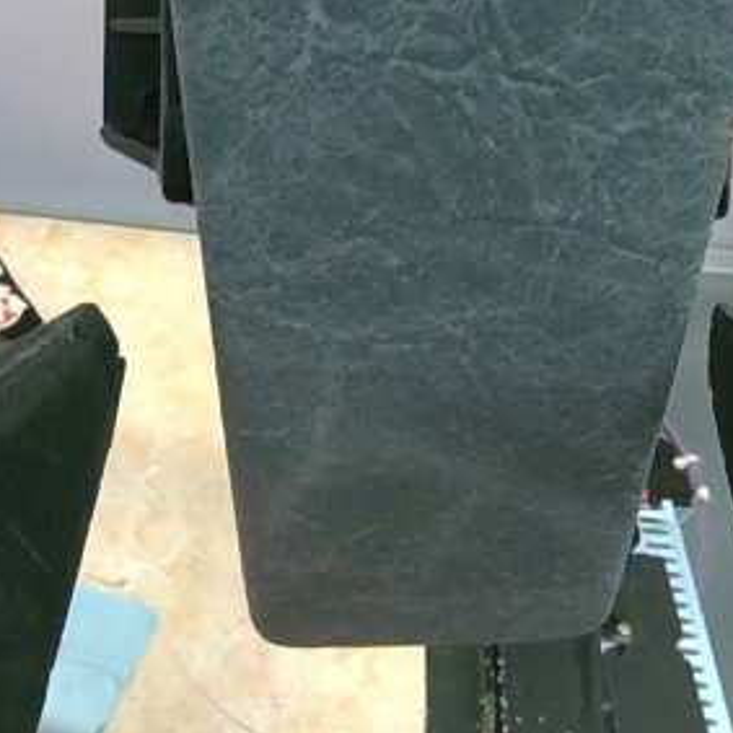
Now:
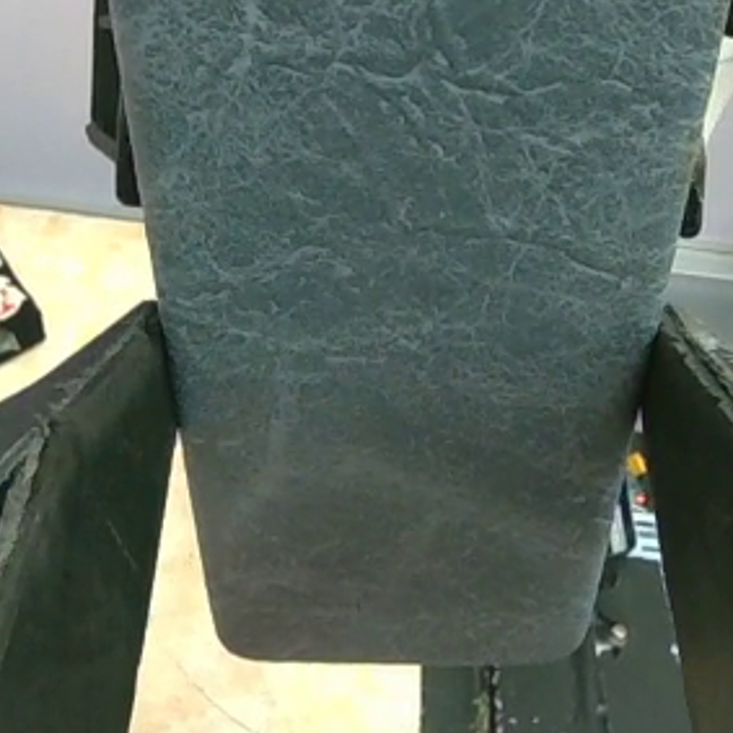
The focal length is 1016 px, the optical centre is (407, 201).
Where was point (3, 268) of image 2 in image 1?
[4, 276]
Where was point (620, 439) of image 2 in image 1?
on the gripper
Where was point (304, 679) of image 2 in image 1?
[309, 682]
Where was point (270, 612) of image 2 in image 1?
on the gripper
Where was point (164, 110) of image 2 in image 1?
moved
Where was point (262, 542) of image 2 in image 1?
on the gripper
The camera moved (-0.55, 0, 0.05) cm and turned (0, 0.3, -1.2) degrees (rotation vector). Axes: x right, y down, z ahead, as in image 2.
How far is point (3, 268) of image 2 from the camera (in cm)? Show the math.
In image 1: (4, 276)
Lens distortion: small
With the camera's turn undone = (4, 276) rotated by (0, -0.3, 1.2) degrees = (-4, 268)
Shift in x = -4 - 3 = -7 px, too small to triangulate
Estimated depth ≈ 76.5 cm
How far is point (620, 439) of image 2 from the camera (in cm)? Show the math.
In image 1: it moves with the camera, so can't triangulate
Estimated depth ≈ 9.4 cm
